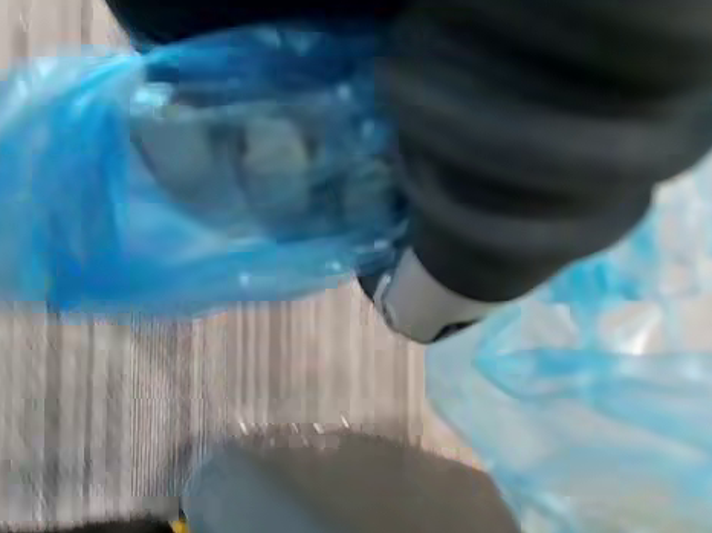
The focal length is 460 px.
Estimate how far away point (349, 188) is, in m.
0.085
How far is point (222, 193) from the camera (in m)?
0.087
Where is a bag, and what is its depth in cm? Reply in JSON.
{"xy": [208, 173], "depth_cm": 8.5}
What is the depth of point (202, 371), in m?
0.482
